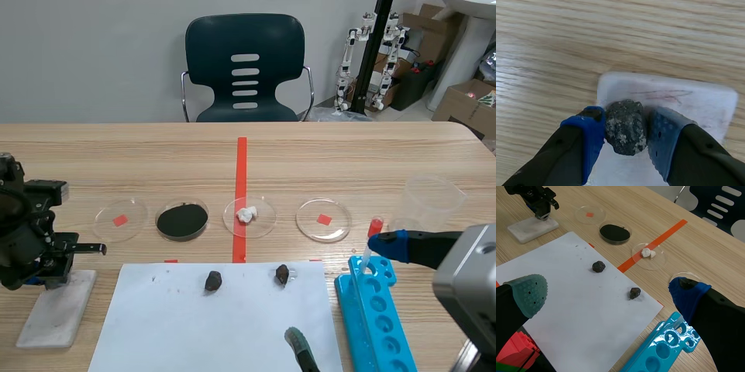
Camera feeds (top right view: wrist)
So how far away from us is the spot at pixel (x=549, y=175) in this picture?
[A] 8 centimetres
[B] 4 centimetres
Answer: [A] 8 centimetres
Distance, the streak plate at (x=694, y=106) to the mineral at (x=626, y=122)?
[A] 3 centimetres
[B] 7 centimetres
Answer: [A] 3 centimetres
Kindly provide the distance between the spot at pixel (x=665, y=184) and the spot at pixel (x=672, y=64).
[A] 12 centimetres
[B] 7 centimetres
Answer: [B] 7 centimetres
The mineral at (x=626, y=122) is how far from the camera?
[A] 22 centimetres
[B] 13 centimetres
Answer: [B] 13 centimetres
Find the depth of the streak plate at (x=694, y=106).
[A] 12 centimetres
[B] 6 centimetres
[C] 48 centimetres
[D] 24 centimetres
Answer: [A] 12 centimetres
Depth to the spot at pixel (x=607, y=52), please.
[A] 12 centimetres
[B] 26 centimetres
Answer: [A] 12 centimetres
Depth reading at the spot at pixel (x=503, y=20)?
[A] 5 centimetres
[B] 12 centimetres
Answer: [B] 12 centimetres
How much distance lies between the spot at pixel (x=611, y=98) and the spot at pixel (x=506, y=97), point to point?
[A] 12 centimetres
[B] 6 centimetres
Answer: [B] 6 centimetres
